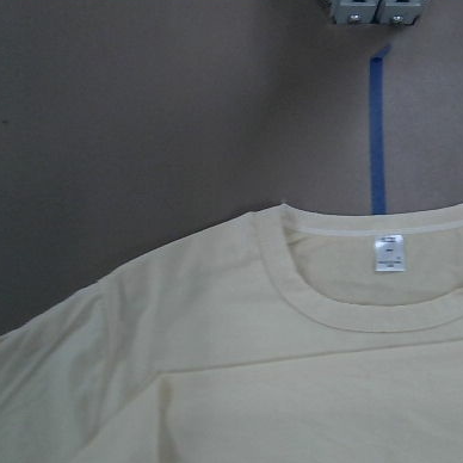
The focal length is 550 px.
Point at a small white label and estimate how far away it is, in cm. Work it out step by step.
Location: (390, 249)
Endpoints: (390, 235), (390, 271)
Apparent size = 271 - 235 = 36 px
Physical size ~ 2.5 cm
Distance = focal length * physical size / apparent size = 550 * 2.5 / 36 = 38.2 cm
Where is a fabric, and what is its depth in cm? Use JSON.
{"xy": [245, 387], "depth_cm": 35.9}
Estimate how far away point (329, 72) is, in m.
0.421
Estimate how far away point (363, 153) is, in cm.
40.4
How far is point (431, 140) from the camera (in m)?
0.406
